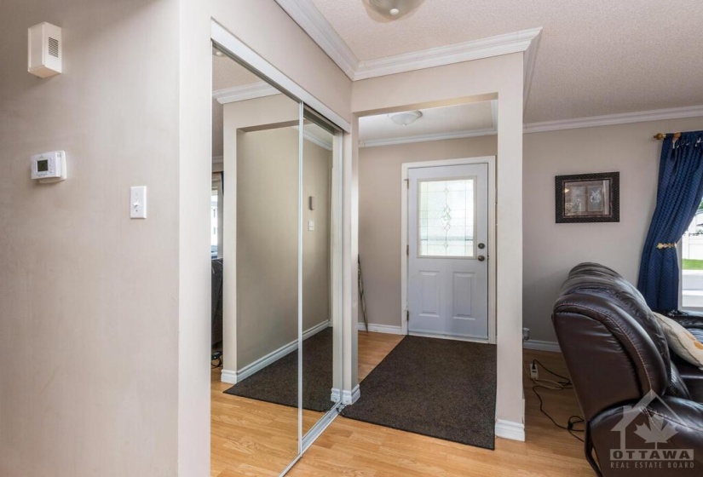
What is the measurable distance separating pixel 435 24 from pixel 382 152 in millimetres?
2439

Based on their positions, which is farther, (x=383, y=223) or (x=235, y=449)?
(x=383, y=223)

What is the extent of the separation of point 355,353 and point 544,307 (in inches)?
91.3

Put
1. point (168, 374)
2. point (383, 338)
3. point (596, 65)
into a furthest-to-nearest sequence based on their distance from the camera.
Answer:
point (383, 338)
point (596, 65)
point (168, 374)

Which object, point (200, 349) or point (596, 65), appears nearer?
point (200, 349)

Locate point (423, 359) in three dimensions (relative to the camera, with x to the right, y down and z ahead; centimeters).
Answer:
(71, 120, 354)

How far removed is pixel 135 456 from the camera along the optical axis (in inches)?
50.2

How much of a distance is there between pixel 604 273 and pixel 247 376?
2.20 m

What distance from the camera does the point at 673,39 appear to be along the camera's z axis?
2.21 meters

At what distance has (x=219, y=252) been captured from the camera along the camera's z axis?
1505 millimetres

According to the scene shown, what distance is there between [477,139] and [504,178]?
210 cm

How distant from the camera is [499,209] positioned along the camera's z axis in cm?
221

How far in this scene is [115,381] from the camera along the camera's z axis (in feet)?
4.32

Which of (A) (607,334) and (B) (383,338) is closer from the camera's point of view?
(A) (607,334)

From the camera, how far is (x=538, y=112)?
345cm

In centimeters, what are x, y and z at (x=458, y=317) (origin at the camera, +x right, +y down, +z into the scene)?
(126, 93, 418)

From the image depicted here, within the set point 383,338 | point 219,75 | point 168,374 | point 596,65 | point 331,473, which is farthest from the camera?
point 383,338

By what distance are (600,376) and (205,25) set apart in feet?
6.64

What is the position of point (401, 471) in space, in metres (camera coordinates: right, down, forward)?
(0.26, 1.22, 1.87)

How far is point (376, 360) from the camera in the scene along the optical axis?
3.51 m

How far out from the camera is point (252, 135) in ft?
5.84

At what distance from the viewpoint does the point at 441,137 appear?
13.7ft

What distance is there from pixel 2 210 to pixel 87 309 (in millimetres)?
704
